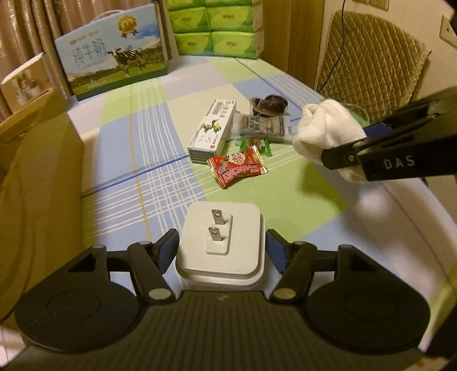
[request] How wide should I open the fingers to get around the white two-prong power adapter at x=221, y=249? I need it in mm.
[reply] 57 millimetres
[request] I'd like to know the distance between the brown cardboard box at x=42, y=148 and the white knitted cloth at x=327, y=125. I need it in mm.
[reply] 293 millimetres
